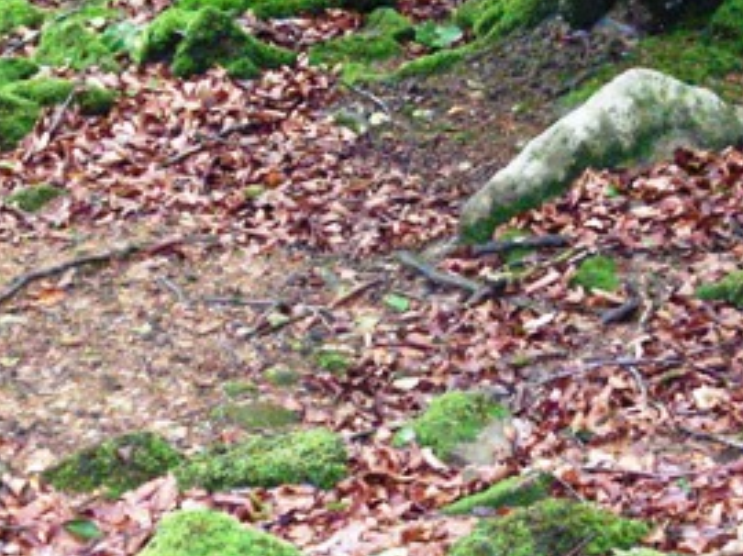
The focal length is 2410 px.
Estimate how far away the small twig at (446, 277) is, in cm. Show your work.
Edge pixels: (394, 255), (490, 292)
Physical size ≈ 22.4 cm
Apparent size = √((490 - 394)² + (292 - 255)²) = 103 px
Distance = focal length · physical size / apparent size = 2410 · 22.4 / 103 = 524.1 cm
